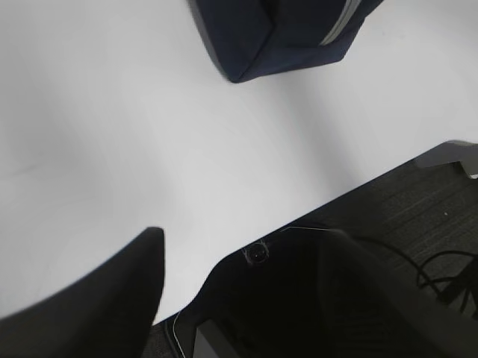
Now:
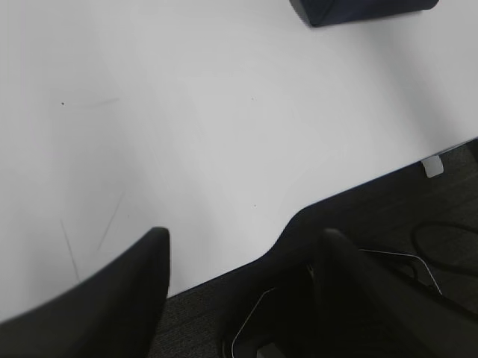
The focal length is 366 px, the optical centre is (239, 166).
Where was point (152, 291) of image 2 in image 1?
on the gripper
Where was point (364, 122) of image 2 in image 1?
[279, 174]
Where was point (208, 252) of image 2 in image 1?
hidden
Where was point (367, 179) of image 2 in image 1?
[280, 227]
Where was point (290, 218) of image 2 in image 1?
[214, 269]
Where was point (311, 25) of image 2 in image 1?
[231, 82]
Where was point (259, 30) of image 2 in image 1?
[182, 84]
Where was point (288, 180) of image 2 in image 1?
[212, 234]
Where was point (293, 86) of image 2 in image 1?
[215, 141]
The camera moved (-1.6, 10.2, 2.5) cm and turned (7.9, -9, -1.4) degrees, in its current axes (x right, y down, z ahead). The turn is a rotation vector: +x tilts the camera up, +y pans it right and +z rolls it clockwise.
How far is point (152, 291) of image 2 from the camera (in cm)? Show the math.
Same point in image 1: it moves with the camera, so can't triangulate
Depth ≈ 9.9 cm
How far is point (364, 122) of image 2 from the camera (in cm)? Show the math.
Same point in image 1: (279, 174)
Lens distortion: small
Corrected for the turn = (279, 174) rotated by (-7.9, 9, 1.4) degrees = (339, 228)
Shift in y = 228 − 122 = 106 px
Pixels from centre = 228 − 166 = 62 px
Depth = (focal length × move down − pixels from centre × move ahead) / shift = (366 × 10.2 − 62 × 2.5) / 106 = (3733.2 − 155) / 106 = 3578.2 / 106 = 33.8 cm
